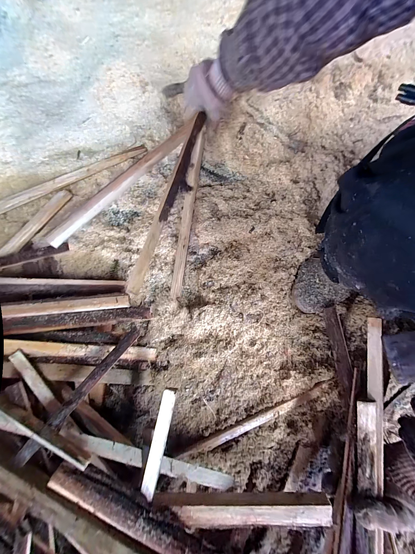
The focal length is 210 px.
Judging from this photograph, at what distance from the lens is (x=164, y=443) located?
0.925 feet

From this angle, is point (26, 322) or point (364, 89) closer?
point (26, 322)

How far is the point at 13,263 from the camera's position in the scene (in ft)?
1.19

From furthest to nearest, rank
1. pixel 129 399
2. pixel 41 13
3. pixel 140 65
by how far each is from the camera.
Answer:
pixel 41 13 → pixel 140 65 → pixel 129 399

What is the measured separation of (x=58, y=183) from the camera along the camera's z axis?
1.378 ft

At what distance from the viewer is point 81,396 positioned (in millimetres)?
298

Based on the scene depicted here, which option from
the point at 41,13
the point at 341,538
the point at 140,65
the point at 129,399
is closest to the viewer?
the point at 341,538

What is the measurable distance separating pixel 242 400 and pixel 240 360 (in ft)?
0.22

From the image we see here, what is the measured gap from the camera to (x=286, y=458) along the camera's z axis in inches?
14.16

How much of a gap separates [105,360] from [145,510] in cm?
19.0

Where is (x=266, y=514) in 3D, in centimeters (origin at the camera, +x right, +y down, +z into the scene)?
(7.5, 29.8, 26.6)

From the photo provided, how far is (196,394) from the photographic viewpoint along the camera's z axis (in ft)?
1.24

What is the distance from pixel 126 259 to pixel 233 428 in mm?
360

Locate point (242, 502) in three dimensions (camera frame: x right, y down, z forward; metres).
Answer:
(0.046, 0.297, 0.280)

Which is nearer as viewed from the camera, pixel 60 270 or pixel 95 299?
pixel 95 299

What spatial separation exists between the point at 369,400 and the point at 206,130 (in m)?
0.54

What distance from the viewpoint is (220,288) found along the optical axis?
405 mm

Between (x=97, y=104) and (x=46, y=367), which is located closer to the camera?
(x=46, y=367)

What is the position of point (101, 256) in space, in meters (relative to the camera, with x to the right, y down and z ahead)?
(-0.207, -0.039, 0.415)

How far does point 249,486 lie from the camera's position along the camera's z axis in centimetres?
35.0

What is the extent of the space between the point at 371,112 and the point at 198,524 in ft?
2.55

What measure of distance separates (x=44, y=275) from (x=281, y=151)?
53.9 cm

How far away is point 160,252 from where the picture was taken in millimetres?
418
